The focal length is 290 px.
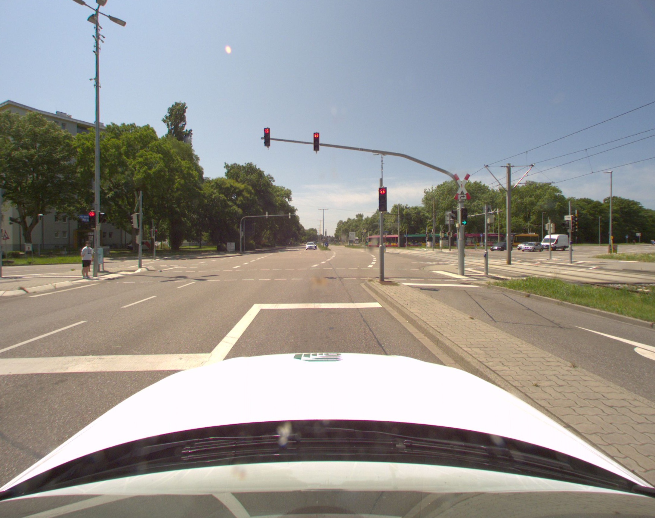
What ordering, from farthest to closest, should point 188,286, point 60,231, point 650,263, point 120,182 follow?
point 60,231, point 120,182, point 650,263, point 188,286

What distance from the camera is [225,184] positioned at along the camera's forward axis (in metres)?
43.4

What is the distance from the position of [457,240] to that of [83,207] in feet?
220

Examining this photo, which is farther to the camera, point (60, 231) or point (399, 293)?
point (60, 231)

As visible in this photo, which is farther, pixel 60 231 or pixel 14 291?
pixel 60 231

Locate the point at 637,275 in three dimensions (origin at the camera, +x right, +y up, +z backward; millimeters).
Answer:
(14527, -742, -14588)

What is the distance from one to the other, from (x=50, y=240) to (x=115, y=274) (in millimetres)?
48172

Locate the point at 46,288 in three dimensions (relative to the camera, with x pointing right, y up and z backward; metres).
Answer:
(-10.15, -1.03, -10.09)

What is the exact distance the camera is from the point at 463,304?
7.24 meters

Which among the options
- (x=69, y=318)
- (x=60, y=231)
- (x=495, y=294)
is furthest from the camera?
(x=60, y=231)

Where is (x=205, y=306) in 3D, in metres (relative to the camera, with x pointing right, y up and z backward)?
(-2.94, -1.12, -6.93)

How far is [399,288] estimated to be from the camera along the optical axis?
28.5ft

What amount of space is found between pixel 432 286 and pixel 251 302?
244 inches

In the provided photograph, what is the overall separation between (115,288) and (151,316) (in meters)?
5.45

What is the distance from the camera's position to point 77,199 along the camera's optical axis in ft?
137

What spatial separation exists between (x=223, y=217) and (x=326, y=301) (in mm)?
37315

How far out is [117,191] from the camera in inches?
1416

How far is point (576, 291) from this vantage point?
8.54 m

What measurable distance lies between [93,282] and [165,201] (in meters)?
30.6

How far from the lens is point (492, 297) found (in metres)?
8.42

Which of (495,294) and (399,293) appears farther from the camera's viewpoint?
(495,294)

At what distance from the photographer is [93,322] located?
567cm

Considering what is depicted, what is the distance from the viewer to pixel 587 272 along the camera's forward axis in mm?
16065
